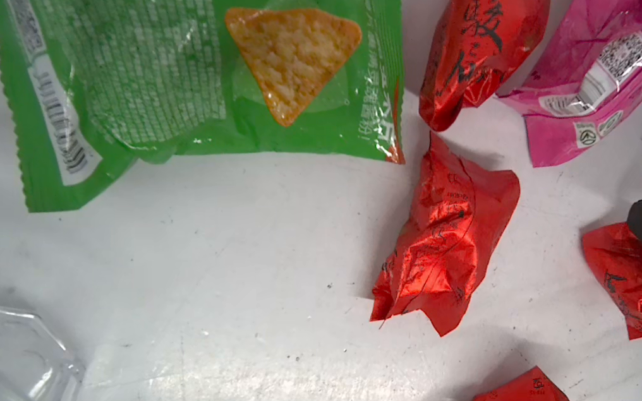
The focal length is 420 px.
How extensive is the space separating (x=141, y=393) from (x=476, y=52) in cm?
18.9

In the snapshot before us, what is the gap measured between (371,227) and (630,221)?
5.75 inches

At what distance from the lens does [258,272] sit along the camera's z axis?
197 mm

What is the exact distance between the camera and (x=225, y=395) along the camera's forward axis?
200 millimetres

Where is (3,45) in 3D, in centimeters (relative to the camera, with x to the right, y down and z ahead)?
(-8.8, -4.0, 15.1)

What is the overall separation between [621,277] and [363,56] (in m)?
0.183

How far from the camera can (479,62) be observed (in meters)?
0.161

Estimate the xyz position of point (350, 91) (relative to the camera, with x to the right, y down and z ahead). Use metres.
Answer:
(0.012, -0.036, 0.161)

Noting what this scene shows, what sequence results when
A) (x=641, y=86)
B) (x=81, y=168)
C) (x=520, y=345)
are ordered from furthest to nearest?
(x=520, y=345) → (x=641, y=86) → (x=81, y=168)

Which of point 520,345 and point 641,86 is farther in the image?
point 520,345

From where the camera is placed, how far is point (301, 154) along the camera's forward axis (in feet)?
0.640

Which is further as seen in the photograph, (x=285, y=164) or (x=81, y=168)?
(x=285, y=164)

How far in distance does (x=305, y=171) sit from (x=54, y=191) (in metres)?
0.087

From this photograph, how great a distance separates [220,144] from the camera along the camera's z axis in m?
0.174

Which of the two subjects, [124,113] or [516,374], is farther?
[516,374]

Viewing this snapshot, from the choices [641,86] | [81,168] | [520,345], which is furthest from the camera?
[520,345]

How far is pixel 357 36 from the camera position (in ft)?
0.502

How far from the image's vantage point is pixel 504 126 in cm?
21.9

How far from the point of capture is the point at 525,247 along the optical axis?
0.234 metres

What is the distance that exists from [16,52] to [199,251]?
0.080 metres

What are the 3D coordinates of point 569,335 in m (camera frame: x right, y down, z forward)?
(0.168, 0.085, 0.254)

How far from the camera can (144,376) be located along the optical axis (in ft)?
0.625

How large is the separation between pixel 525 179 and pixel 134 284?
19.8 cm
